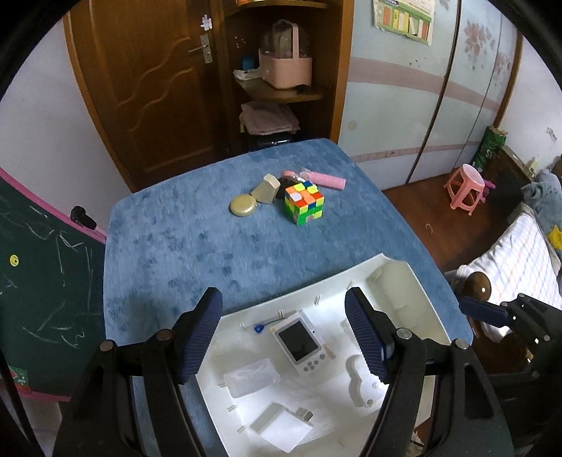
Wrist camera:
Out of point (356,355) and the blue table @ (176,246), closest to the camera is point (356,355).
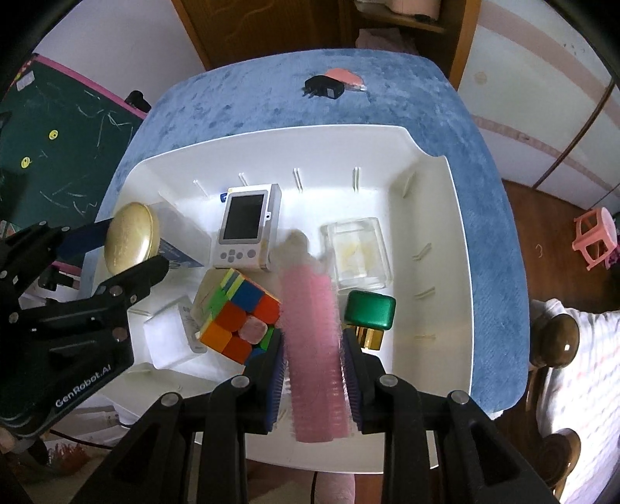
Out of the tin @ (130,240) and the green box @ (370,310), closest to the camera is the tin.
